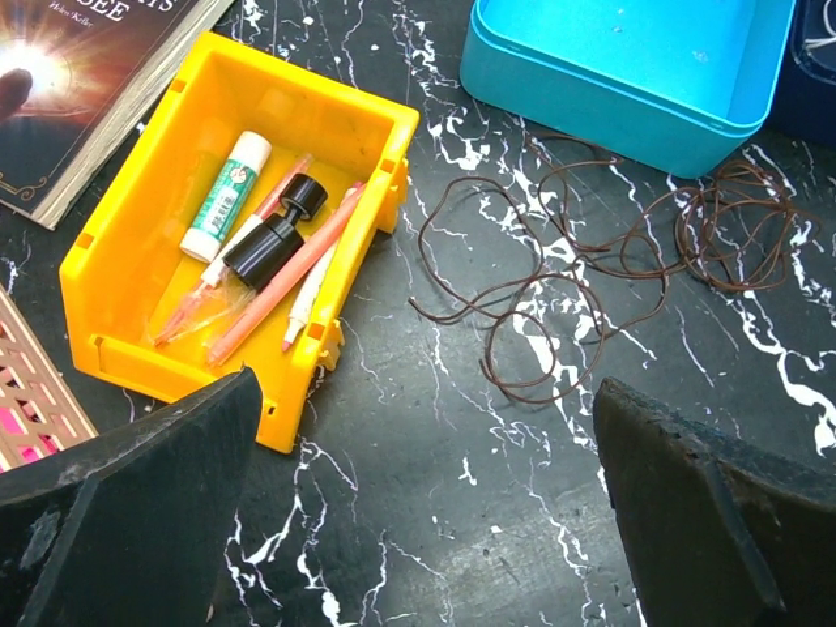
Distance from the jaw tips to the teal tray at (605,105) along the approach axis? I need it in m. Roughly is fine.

0.23

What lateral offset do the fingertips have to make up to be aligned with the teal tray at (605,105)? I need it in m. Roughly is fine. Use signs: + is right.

+0.11

